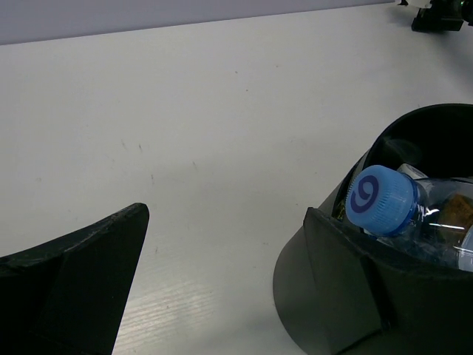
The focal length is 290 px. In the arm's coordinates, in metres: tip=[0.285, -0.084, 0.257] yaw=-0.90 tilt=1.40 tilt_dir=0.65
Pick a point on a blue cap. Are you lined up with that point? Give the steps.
Blue cap: at (380, 200)
Spot straight below the gripper: (209, 288)
Gap right in the image ≈ 0.066 m
Gap up in the image ≈ -0.004 m
Image right, in the arm's axes = (cos(yaw), sin(yaw)) = (cos(-0.90), sin(-0.90)) = (0.622, -0.783)
Image up, in the arm's axes = (-sin(yaw), cos(yaw)) = (0.783, 0.622)
Move = gap right · image right + gap up · image up = 0.066 · (0.622, -0.783) + (-0.004) · (0.783, 0.622) = (0.038, -0.054) m
Goal = tip + move = (0.285, -0.084) + (0.038, -0.054) = (0.323, -0.138) m
Distance to move = √(0.038² + (-0.054)²) = 0.066 m
Lined up (within 0.02 m)? 0.066 ≥ 0.02, so no
